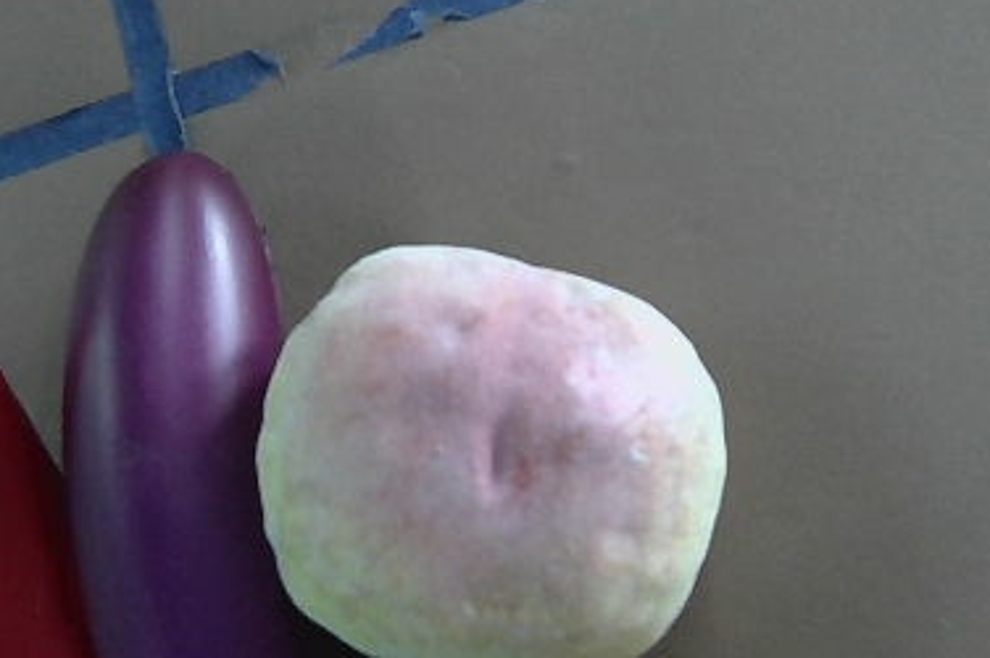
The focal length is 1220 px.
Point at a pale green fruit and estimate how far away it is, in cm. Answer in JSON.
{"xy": [491, 464], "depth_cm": 18.1}
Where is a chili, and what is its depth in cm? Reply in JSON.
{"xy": [3, 609], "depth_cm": 23.1}
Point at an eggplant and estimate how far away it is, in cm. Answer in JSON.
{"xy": [198, 582], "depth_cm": 21.3}
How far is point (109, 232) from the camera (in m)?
0.231
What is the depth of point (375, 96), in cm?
25.9
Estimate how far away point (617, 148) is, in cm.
25.0
